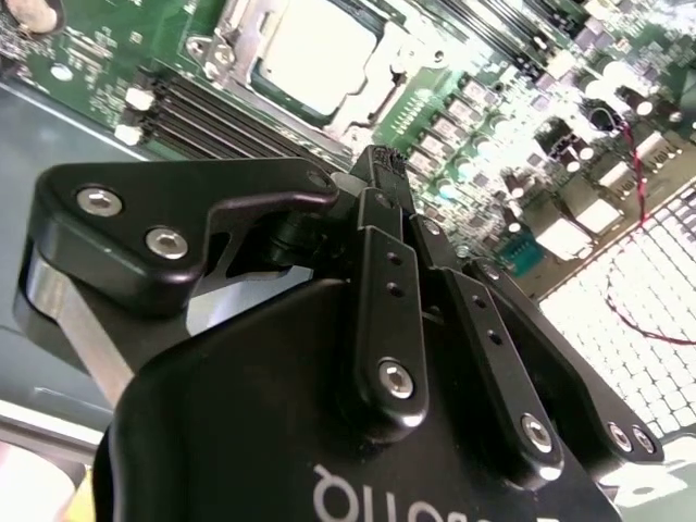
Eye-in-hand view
[INFO] pixel 571,75 depth from viewpoint (centimeters): 19.3
[INFO] pixel 137,222 camera depth (centimeters): 7.5
[INFO] depth margin pixel 679,410 over pixel 42,246 (centimeters): 7.6
